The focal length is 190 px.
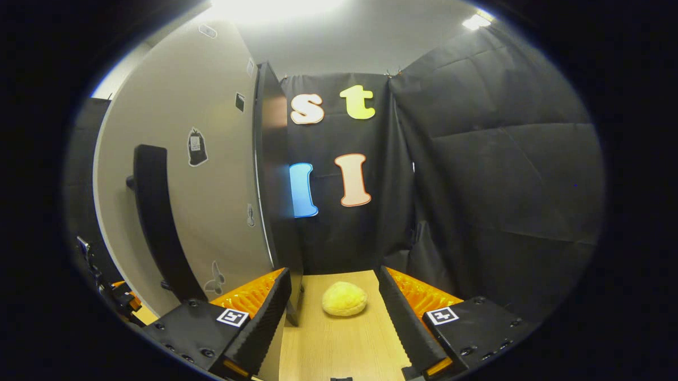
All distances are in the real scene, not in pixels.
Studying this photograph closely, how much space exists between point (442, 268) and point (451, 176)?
470 millimetres

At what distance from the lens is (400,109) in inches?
33.85

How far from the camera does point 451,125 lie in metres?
0.561

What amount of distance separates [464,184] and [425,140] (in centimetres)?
30.0

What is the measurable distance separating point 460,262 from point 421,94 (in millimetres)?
862

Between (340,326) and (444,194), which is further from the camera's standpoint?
(444,194)

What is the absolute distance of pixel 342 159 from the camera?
895 mm

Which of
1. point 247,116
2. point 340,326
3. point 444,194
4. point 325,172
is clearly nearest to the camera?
point 247,116

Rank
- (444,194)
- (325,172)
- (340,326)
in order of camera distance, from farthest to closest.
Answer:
(325,172)
(444,194)
(340,326)

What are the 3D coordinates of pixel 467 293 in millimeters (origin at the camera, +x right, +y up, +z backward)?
(523, -463, -467)

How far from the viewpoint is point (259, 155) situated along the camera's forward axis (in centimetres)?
35.4

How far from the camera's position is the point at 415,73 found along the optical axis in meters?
0.677

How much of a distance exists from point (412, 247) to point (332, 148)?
712 millimetres

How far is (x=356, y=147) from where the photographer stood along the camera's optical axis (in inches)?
35.46

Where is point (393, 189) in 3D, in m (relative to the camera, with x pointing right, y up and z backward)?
(0.278, 0.007, -0.891)

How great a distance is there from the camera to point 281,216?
463 millimetres

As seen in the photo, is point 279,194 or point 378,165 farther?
point 378,165

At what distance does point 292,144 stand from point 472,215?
0.876 meters

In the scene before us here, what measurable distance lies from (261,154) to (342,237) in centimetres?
68.2

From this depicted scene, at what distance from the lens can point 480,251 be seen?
0.458 meters

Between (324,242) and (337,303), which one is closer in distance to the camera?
(337,303)

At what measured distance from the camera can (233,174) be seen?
26.8 centimetres

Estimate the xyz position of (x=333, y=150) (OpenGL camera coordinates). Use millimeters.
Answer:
(-25, 228, -891)
